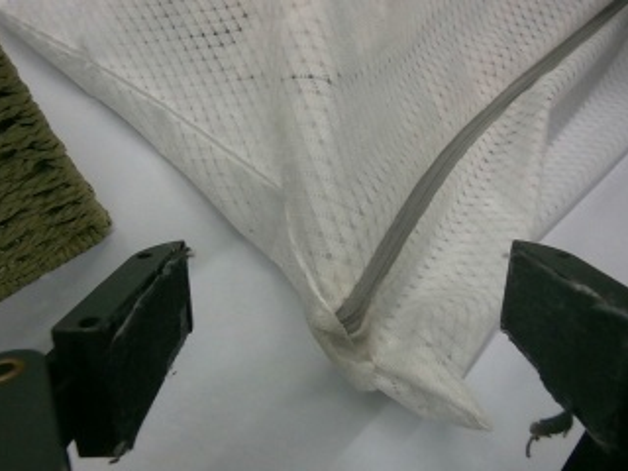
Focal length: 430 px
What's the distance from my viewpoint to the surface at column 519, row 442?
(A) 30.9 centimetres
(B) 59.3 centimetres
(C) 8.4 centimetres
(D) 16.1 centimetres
(D)
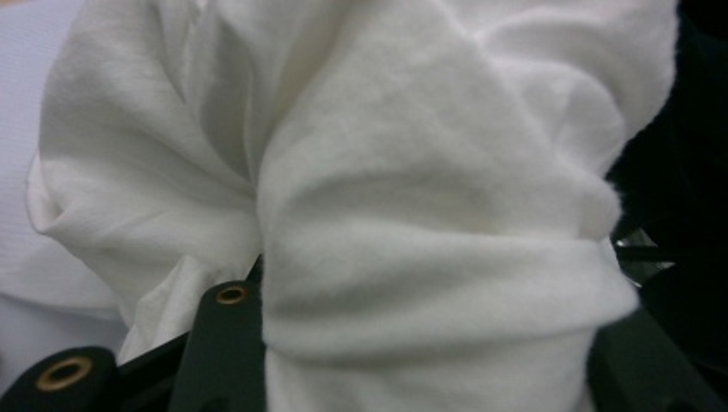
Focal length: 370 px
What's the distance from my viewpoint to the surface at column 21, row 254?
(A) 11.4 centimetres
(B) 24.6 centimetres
(B)
